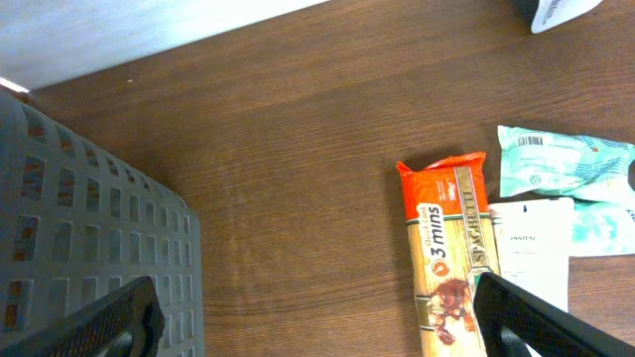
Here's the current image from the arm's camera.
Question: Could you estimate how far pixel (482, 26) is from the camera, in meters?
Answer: It's about 0.415 meters away.

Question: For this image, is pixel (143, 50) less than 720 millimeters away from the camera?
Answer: Yes

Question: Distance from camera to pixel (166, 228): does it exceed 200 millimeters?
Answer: Yes

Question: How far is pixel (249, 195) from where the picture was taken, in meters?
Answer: About 0.419 meters from the camera.

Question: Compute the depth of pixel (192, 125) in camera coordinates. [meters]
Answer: Close to 0.466 meters.

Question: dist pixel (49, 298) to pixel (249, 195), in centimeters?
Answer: They're about 25.3 centimeters apart.

